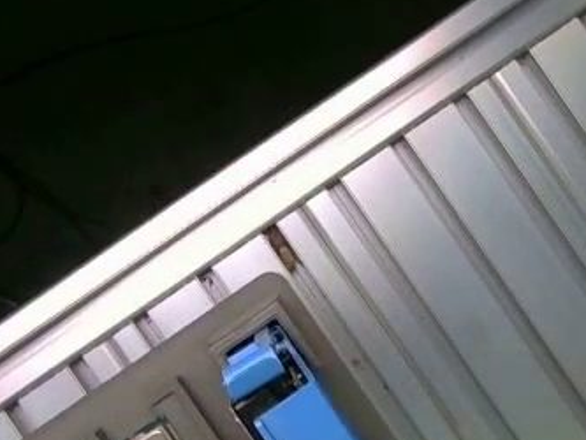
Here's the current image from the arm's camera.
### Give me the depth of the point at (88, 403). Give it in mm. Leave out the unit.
338

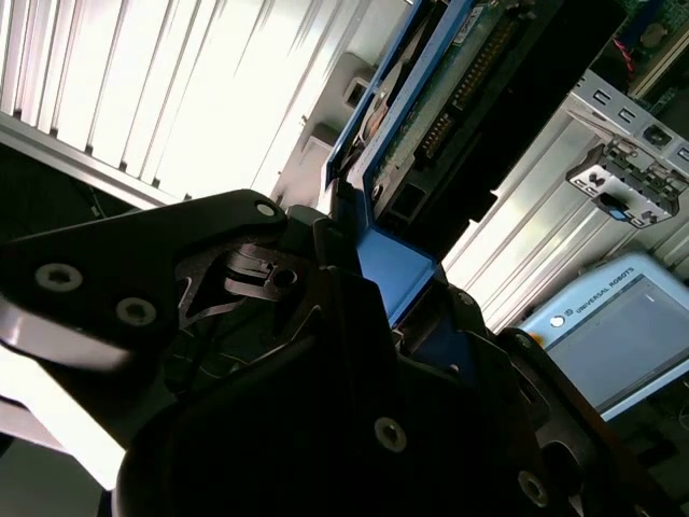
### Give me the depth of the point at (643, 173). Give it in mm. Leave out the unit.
341

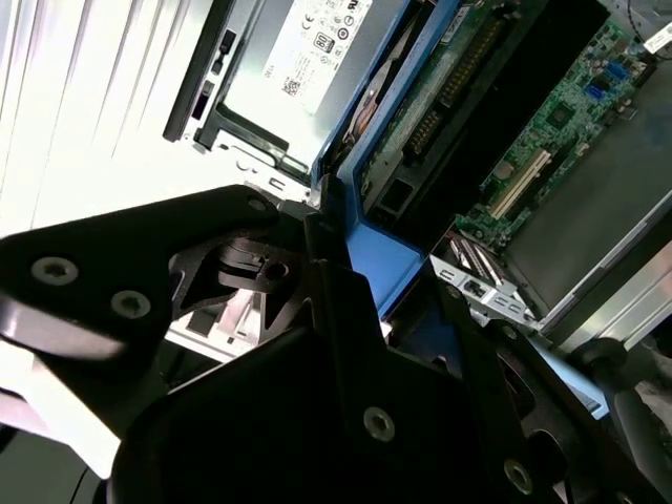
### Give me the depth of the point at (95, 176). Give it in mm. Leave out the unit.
474

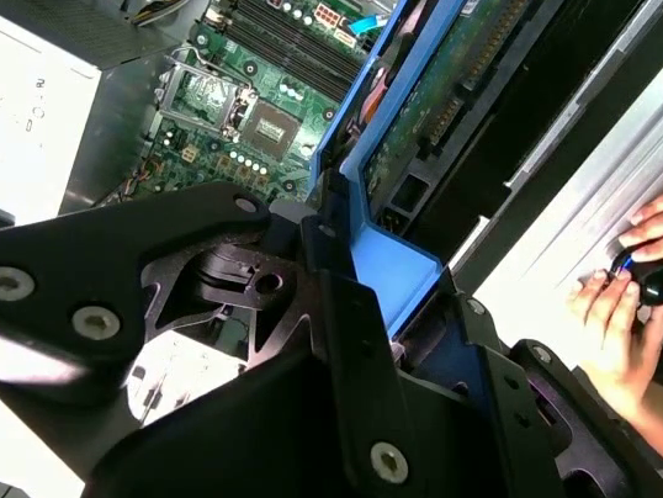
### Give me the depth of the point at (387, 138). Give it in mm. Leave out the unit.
155

